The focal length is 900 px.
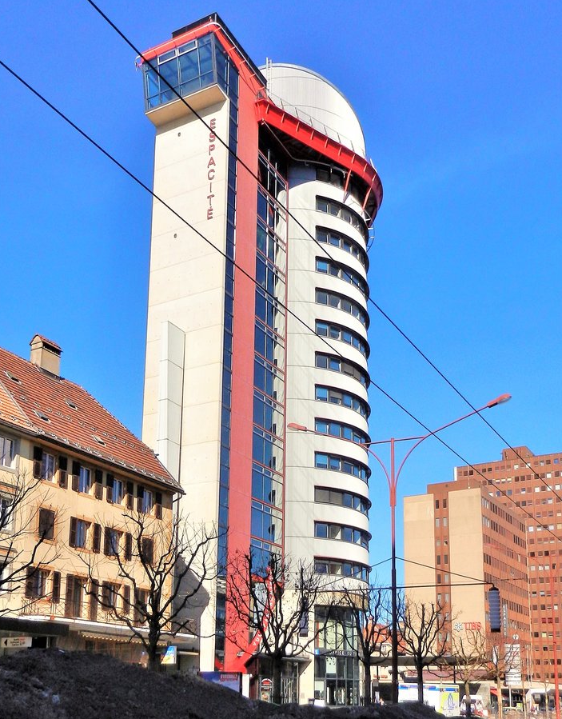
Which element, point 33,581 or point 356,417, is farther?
point 356,417

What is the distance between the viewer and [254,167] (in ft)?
211

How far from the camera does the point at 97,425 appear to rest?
47.5m

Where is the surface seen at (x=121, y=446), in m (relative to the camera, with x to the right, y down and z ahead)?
(-8.47, 4.61, 47.64)

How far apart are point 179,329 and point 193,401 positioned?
4.83 meters

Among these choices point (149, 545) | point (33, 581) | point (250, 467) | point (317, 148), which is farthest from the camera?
point (317, 148)

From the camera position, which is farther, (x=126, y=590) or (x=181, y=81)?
(x=181, y=81)

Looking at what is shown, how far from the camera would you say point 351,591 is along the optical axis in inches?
2232

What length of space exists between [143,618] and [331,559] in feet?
71.1

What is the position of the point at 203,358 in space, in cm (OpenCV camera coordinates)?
(-481, -5, 5602)

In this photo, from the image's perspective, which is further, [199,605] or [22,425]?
[199,605]

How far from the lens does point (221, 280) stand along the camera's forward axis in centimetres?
5678

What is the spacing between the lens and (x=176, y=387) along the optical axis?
55.4 m

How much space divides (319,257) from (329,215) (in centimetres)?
383

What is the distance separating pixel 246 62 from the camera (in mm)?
63419

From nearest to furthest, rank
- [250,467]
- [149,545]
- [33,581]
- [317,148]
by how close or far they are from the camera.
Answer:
[33,581] → [149,545] → [250,467] → [317,148]

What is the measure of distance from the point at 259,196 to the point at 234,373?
580 inches

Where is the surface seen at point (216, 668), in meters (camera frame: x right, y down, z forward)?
(-3.59, 17.10, 49.57)

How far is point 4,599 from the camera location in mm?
35892

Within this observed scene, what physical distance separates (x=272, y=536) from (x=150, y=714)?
145 ft

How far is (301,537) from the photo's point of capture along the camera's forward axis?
2422 inches

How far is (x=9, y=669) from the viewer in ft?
48.3

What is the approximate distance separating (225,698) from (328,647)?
43566mm
